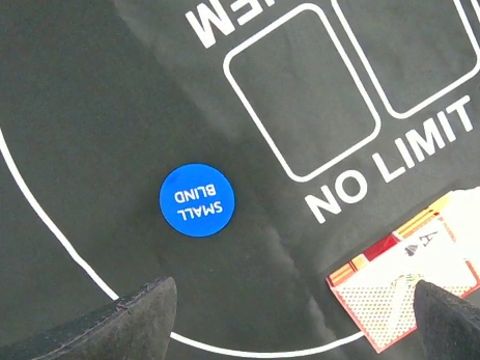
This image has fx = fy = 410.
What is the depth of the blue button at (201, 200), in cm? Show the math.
Actual span ≈ 4.9 cm
Edges: (160, 200), (234, 200)
Apparent span = 234 - 160 = 74 px
Depth = focal length × actual span / apparent span = 410 × 4.9 / 74 = 27.1 cm
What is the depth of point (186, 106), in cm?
25.7
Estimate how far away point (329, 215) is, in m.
0.287
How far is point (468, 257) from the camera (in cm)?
28.3
